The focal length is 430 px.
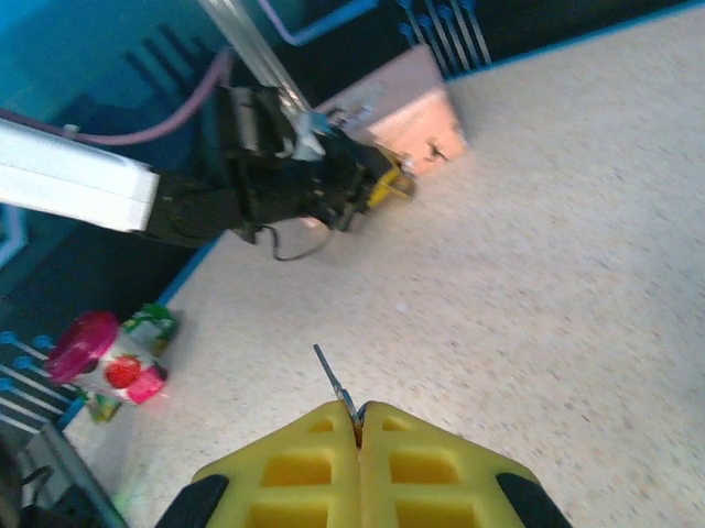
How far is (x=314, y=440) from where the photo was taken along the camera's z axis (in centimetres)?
7.4

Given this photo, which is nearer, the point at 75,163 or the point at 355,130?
the point at 75,163

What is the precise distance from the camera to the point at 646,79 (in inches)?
16.63

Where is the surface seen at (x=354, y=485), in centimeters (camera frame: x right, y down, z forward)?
(0.0, 3.1, 6.1)

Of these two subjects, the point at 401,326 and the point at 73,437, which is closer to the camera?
the point at 401,326

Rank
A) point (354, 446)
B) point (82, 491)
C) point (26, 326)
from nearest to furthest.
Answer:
point (354, 446), point (82, 491), point (26, 326)

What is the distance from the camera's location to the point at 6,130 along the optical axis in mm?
280

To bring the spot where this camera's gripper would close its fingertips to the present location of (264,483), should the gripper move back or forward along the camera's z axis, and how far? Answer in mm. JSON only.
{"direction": "back", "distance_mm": 29}

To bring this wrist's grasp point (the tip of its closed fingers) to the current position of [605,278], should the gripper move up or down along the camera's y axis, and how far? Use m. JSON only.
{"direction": "up", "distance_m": 0.027}

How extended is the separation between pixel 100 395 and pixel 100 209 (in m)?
0.354

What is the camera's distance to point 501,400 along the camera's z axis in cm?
28.8

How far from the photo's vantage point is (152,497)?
411mm

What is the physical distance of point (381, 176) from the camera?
45.8 cm

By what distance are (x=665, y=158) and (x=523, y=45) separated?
35.8 centimetres

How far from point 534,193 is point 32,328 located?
2.307ft

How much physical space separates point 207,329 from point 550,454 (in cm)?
44.6

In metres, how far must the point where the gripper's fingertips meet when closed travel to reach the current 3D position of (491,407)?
0.224

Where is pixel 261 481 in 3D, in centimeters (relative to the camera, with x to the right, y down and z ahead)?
(-1.4, 3.2, 6.4)

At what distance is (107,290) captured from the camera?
2.300 ft

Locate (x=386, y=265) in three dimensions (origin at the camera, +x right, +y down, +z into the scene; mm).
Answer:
(34, -3, 454)

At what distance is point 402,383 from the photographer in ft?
1.121

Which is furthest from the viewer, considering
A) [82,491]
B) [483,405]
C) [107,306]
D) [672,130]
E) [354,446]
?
[107,306]

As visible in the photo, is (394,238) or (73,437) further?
(73,437)

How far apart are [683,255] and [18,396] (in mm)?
811

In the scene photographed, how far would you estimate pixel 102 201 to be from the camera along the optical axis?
32.1 cm

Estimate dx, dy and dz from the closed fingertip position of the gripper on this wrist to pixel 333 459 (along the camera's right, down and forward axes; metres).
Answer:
(-0.005, -0.004, -0.023)

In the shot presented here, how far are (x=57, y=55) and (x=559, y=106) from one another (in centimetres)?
70.7
